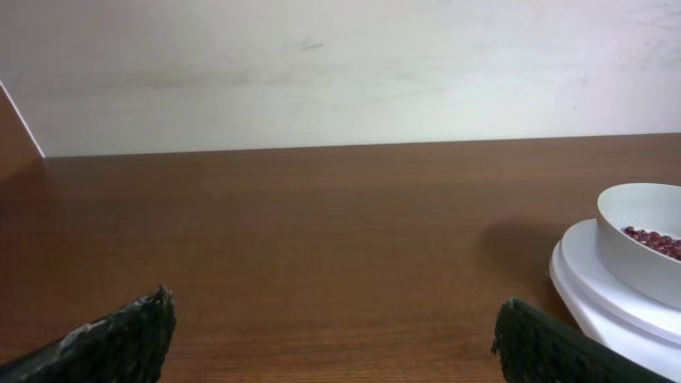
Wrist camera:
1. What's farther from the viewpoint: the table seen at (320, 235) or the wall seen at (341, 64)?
the wall
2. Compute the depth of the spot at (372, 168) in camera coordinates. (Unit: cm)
approximately 54.5 centimetres
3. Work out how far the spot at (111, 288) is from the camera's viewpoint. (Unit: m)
approximately 0.338 metres
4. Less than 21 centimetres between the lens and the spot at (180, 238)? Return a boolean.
false
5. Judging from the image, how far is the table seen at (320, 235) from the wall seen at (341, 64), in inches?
approximately 11.9 inches
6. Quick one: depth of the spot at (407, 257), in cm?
approximately 36.2 centimetres
